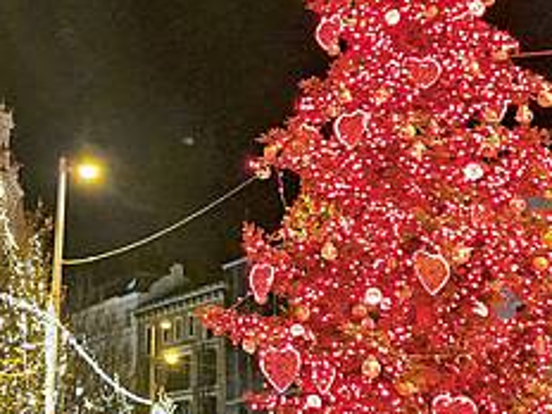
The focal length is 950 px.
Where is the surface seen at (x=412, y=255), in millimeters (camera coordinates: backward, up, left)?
(-10794, -526, -1474)

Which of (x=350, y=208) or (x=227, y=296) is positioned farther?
(x=227, y=296)

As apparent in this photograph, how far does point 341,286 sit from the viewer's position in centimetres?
1106

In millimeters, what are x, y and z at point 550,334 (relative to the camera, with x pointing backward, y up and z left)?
(-10735, -1346, -2896)

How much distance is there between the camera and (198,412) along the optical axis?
243 feet

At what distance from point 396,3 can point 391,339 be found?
402 centimetres

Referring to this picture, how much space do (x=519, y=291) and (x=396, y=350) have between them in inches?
59.8

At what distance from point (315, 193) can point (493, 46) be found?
2.75 metres

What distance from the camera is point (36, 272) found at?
3268 cm

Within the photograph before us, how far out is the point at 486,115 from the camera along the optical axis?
11.3 meters

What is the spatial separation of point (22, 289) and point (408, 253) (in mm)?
19621

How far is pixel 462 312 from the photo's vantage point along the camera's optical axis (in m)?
10.8

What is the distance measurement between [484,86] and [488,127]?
1.65ft

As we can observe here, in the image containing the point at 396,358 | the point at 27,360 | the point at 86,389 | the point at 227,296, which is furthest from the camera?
the point at 227,296

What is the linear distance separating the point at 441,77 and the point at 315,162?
1767 mm

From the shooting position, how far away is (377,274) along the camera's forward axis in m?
10.8

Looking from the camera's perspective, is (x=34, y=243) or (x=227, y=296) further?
(x=227, y=296)

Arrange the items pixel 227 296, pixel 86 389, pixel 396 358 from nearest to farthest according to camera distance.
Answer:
pixel 396 358 < pixel 86 389 < pixel 227 296

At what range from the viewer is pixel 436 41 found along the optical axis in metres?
11.6

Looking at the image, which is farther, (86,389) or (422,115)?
(86,389)

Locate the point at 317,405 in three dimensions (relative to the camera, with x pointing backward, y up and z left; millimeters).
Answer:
(-10801, -2186, -434)

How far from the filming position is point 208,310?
1111cm

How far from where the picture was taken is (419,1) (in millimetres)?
11623
